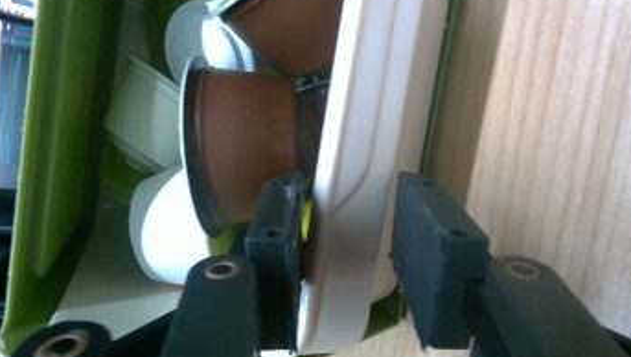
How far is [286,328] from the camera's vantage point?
0.075m

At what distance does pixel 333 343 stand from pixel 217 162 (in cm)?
5.0

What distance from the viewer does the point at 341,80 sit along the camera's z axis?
0.309ft

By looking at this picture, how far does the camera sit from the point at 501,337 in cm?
6.1

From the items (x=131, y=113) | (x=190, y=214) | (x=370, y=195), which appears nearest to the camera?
(x=370, y=195)

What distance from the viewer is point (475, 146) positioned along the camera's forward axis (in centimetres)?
13.5

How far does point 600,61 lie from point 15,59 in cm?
183.8

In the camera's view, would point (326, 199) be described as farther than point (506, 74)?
No

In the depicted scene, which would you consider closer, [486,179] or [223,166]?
[223,166]

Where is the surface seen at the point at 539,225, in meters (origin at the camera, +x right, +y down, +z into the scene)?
(0.062, 0.013, 0.111)

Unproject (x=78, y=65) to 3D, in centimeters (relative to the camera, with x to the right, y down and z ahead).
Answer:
(-7.3, -3.5, 12.2)

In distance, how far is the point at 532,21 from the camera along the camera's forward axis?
122 millimetres

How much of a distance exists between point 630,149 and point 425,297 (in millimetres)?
62

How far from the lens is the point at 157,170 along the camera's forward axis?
0.151m

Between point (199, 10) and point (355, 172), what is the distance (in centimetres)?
7.9

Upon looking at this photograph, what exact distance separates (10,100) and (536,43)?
1822mm

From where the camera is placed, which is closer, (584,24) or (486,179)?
(584,24)

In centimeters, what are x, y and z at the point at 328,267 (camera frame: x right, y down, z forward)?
(0.3, 2.2, 9.7)

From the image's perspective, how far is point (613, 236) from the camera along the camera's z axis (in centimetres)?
9.4

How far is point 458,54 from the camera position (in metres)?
0.148

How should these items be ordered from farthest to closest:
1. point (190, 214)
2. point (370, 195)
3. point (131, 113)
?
point (131, 113) > point (190, 214) > point (370, 195)

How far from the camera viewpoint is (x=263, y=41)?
10.2cm
